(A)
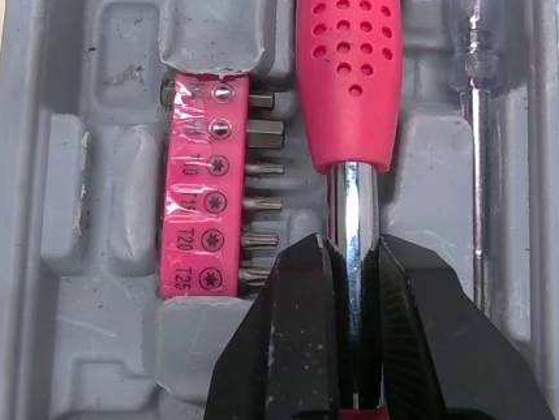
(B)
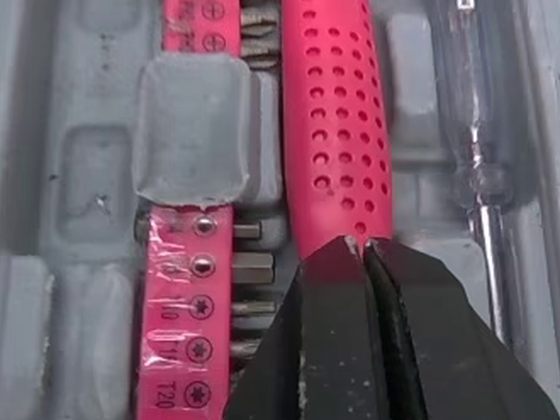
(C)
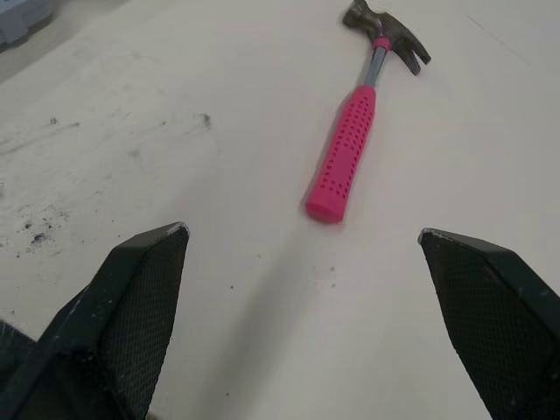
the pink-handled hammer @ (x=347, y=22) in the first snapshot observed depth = 101 millimeters
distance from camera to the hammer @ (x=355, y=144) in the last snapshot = 205 millimeters
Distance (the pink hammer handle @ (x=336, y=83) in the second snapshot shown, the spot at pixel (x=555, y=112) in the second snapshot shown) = 45 millimeters
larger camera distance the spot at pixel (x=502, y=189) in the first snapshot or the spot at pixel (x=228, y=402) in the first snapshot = The spot at pixel (x=502, y=189) in the first snapshot
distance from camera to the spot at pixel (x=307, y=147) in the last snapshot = 207 millimeters
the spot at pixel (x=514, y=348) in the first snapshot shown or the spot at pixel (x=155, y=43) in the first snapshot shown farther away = The spot at pixel (x=155, y=43) in the first snapshot shown
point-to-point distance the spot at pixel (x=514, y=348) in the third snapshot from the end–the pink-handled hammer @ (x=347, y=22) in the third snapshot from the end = 68 millimeters
